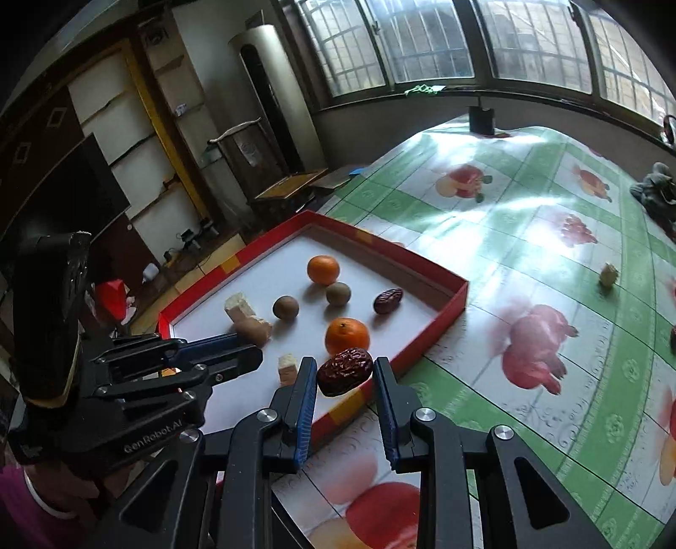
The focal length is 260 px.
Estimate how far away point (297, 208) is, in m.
1.484
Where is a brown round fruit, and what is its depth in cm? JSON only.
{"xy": [285, 307], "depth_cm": 23.7}
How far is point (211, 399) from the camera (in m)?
0.208
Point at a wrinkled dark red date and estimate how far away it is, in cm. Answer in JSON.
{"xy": [343, 372], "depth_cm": 11.2}
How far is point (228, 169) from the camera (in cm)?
166.5
